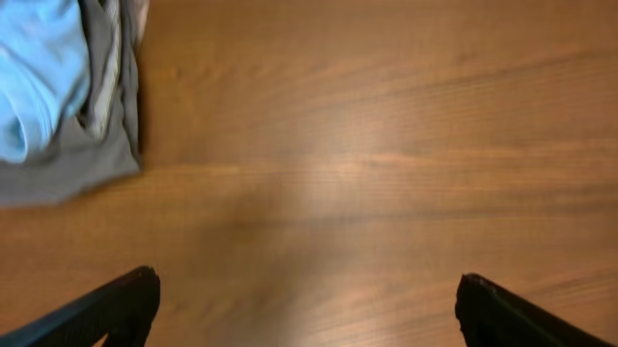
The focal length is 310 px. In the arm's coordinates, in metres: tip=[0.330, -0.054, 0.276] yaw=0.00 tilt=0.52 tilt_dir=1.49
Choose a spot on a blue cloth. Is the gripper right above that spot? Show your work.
Blue cloth: pixel (43, 48)
Spot straight below the gripper: (297, 217)
Gap right in the picture ≈ -0.224 m
Gap up in the picture ≈ 0.151 m
Picture right, in the arm's axes = (cos(yaw), sin(yaw)) = (cos(0.00), sin(0.00)) = (1.000, 0.000)
Picture up, in the arm's axes = (-sin(yaw), cos(yaw)) = (0.000, 1.000)
Move = gap right * picture right + gap up * picture up = -0.224 * (1.000, 0.000) + 0.151 * (0.000, 1.000) = (-0.224, 0.151) m
New position = tip + move = (0.330, -0.054) + (-0.224, 0.151) = (0.106, 0.097) m
Distance to move = sqrt((-0.224)^2 + 0.151^2) = 0.270 m
Lined up (within 0.02 m)? 0.270 >= 0.02, so no
